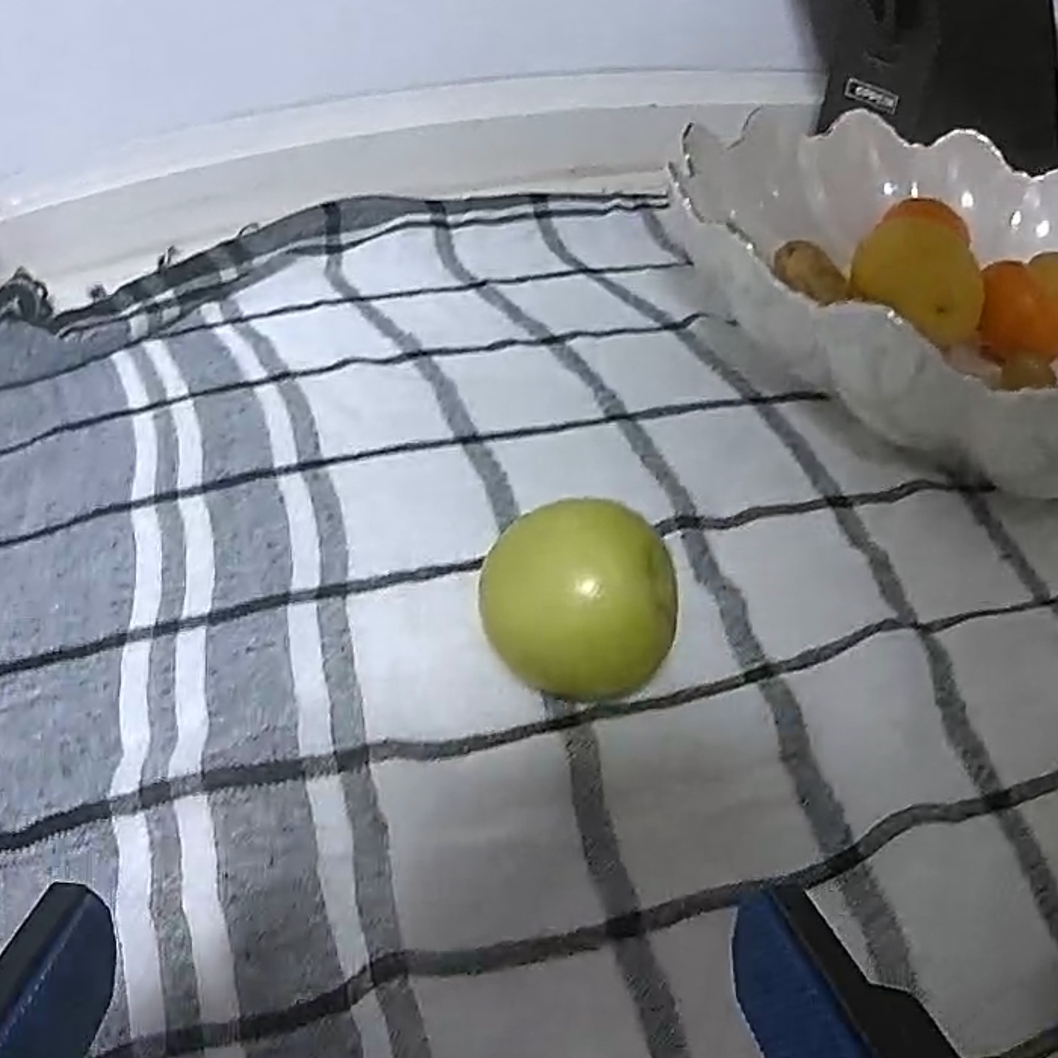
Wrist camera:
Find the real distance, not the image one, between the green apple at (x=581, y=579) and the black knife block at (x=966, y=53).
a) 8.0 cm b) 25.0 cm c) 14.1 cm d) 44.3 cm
d)
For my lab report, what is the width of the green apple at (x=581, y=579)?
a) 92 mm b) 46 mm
b)
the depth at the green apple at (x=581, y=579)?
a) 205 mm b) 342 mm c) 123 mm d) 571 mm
a)
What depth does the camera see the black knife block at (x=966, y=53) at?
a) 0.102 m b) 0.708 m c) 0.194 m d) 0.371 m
d)
